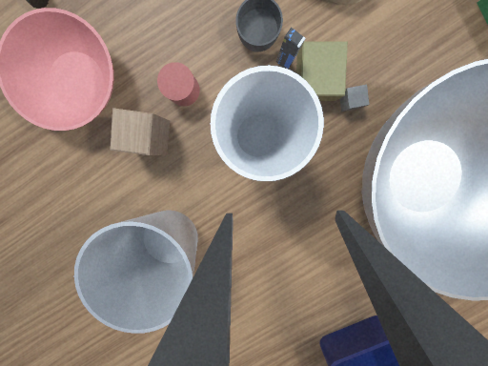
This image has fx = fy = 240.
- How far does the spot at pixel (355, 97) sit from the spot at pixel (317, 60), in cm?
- about 5 cm
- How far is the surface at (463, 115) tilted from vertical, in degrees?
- about 47 degrees
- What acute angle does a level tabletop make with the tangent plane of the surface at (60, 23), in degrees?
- about 61 degrees
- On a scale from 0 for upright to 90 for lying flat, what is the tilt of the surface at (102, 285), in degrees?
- about 9 degrees
